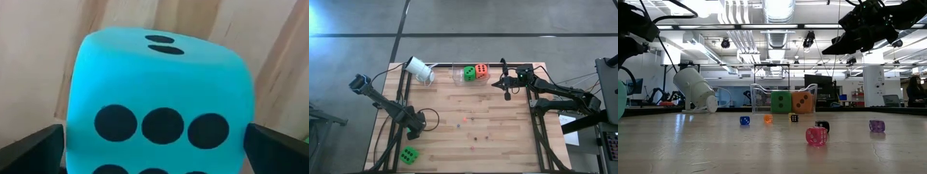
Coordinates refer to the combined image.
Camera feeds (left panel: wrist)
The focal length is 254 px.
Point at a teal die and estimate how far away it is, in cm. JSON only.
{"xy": [158, 122], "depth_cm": 9.7}
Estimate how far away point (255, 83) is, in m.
0.18
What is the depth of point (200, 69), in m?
0.10
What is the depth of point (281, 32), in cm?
16.4
